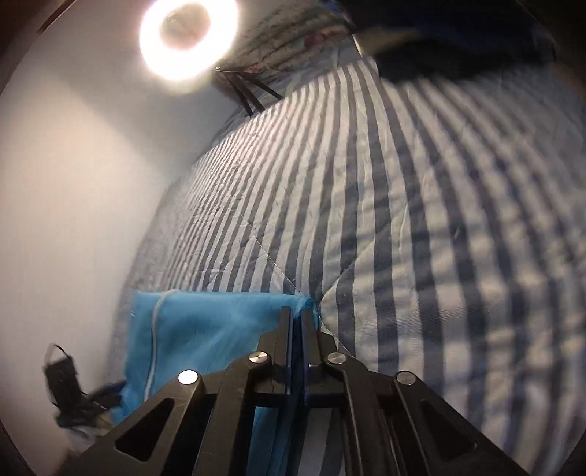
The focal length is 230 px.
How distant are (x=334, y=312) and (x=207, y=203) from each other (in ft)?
0.972

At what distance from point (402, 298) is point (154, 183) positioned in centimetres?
80.4

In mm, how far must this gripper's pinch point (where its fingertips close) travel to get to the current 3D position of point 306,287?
25

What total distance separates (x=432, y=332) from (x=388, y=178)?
106mm

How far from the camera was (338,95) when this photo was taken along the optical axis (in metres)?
0.252

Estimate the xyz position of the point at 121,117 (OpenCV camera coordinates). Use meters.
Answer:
(-0.628, -0.467, 0.528)

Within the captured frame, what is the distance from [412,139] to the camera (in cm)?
14.8

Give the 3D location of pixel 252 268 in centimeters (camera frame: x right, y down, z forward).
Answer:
(-3.9, 1.8, 19.7)

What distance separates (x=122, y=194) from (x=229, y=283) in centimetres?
63.4

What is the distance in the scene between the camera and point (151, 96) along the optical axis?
0.615m

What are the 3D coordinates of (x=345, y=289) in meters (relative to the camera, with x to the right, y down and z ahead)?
(0.028, 0.024, 0.131)

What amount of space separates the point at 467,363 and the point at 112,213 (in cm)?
80.4

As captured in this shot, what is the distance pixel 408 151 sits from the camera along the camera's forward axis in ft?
0.477

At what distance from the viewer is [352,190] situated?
164 millimetres

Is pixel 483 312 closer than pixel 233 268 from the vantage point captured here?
Yes

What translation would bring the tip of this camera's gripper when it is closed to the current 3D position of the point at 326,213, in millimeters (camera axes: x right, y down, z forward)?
(22, -63, 41)

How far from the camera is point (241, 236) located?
0.758 ft

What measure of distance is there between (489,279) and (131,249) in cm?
77.7

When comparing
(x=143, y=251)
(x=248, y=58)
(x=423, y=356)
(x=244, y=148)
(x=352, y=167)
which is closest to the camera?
(x=423, y=356)

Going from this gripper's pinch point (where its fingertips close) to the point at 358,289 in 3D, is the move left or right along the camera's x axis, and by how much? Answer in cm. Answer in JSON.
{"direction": "right", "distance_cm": 3.4}

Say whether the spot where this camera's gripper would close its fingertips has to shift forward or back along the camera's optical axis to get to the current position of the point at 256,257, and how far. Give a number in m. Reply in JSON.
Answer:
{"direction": "forward", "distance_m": 0.070}

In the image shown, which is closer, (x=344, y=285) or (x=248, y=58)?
(x=344, y=285)

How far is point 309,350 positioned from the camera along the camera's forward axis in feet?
0.279

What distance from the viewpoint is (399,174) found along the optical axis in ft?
0.469

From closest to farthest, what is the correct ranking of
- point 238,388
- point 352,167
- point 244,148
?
1. point 238,388
2. point 352,167
3. point 244,148

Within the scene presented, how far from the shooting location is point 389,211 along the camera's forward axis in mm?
136
